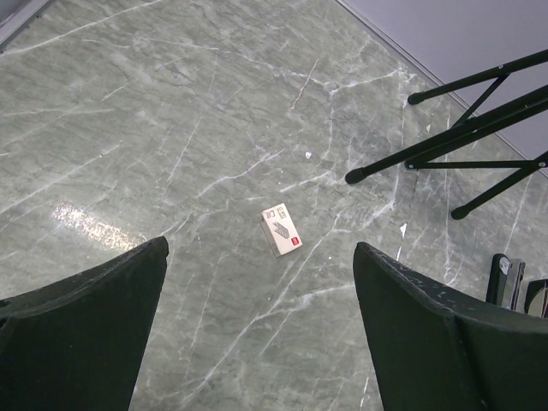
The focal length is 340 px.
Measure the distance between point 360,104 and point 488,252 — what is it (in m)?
0.32

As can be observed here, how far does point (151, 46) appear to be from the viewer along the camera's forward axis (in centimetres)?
38.4

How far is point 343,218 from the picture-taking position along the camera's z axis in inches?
17.29

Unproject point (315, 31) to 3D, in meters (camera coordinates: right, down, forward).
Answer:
(0.064, -0.266, 0.502)

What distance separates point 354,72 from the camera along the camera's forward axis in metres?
0.52

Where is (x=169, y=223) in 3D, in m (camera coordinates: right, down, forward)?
(-0.107, 0.016, 0.345)

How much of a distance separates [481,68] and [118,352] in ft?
2.22

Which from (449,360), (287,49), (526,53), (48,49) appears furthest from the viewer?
(526,53)

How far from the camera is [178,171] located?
362mm

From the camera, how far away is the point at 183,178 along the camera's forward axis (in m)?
0.36

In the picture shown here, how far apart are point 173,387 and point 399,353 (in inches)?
11.06

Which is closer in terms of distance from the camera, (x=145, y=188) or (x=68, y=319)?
(x=68, y=319)

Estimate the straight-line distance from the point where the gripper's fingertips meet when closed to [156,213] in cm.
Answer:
22.3

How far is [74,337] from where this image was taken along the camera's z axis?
8.1cm

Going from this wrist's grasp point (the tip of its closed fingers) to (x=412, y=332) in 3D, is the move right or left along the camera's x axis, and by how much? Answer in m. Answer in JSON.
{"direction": "right", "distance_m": 0.042}

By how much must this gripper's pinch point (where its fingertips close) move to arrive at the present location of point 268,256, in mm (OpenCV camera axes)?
(1, 38, 233)

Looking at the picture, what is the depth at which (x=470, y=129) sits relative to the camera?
1.131ft

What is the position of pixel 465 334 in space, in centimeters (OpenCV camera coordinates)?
(3.7, 2.4, 6.3)

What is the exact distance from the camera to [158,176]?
0.35 metres

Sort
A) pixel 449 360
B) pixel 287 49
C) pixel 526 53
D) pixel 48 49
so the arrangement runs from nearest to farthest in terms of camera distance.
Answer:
pixel 449 360
pixel 48 49
pixel 287 49
pixel 526 53

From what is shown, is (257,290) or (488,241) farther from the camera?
(488,241)

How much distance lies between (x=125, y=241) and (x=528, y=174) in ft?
1.52

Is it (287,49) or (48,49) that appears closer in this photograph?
(48,49)

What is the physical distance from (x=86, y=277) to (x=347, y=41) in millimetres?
542

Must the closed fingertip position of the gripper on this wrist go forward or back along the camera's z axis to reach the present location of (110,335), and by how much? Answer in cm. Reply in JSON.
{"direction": "back", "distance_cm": 5.1}

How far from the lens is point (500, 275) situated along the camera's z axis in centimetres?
52.7

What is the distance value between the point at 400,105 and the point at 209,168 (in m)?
0.34
